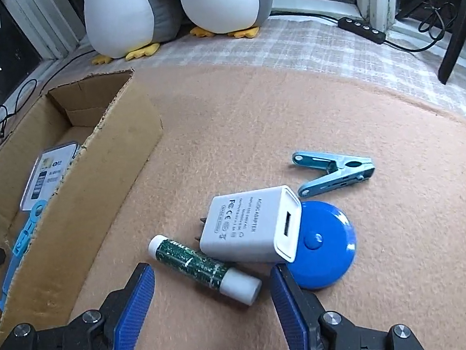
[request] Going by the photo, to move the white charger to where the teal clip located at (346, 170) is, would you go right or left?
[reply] right
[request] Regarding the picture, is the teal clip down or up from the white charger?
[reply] up
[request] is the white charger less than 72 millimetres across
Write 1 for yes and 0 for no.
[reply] 1
